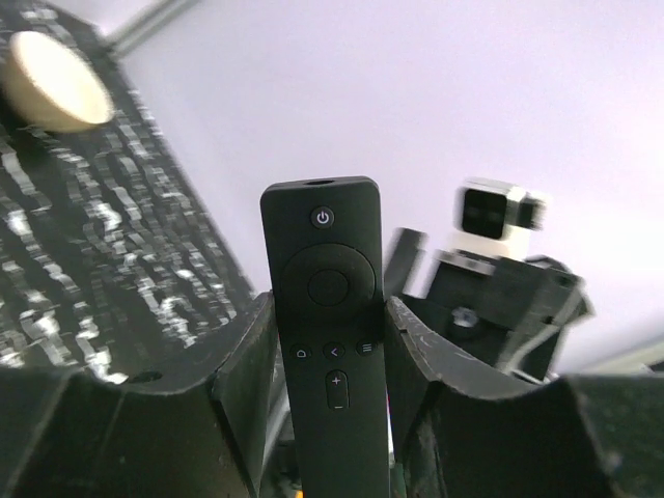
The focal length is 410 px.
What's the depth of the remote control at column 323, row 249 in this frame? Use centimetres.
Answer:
13.8 centimetres.
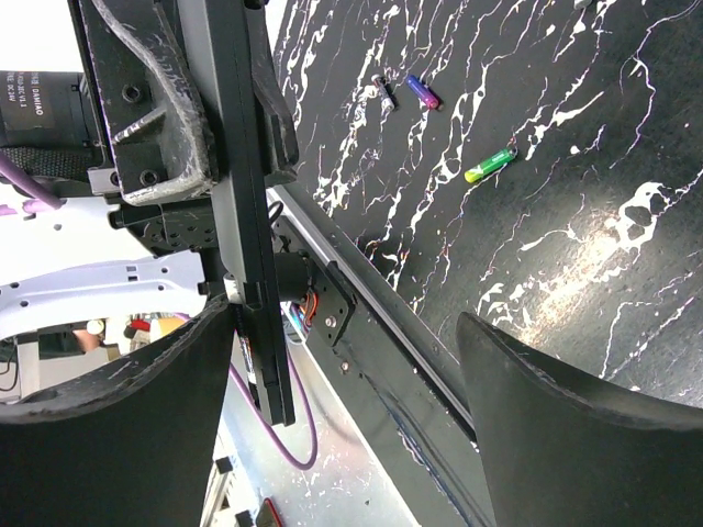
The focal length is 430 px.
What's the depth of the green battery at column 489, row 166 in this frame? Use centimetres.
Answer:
33.9 centimetres.
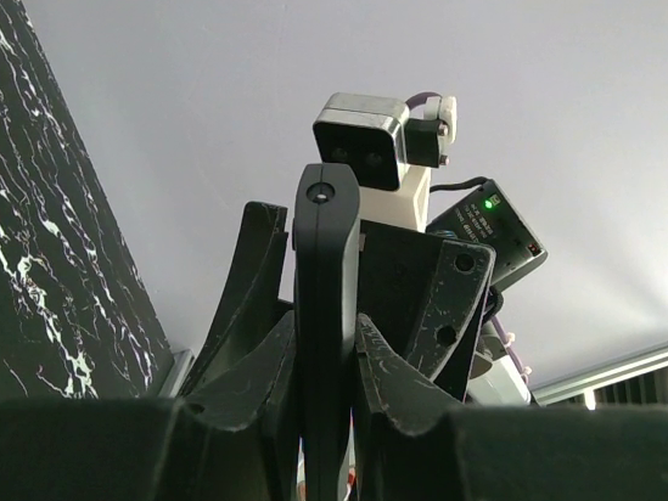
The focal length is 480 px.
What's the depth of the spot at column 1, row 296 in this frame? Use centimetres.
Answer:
39.2 centimetres.
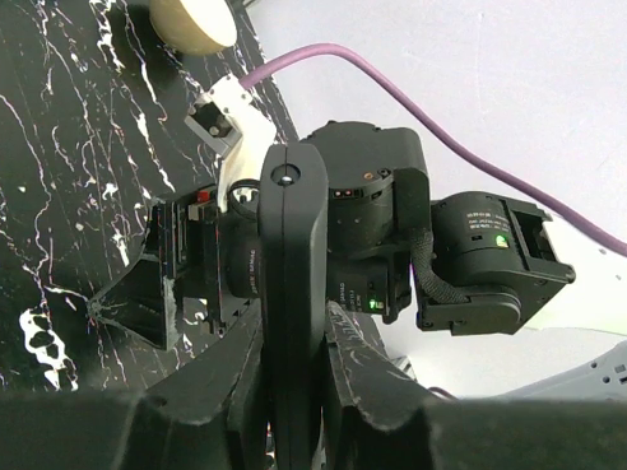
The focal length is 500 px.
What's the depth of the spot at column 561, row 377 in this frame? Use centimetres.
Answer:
46.5 centimetres.
